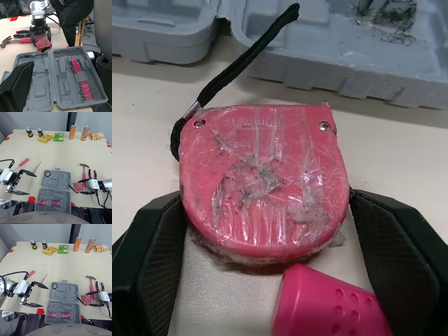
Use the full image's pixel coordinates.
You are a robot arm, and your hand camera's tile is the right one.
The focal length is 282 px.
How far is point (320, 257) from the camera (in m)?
0.097
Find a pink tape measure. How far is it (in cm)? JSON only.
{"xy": [263, 184], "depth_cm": 8.5}
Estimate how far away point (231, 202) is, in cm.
8.3
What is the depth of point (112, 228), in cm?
9.4
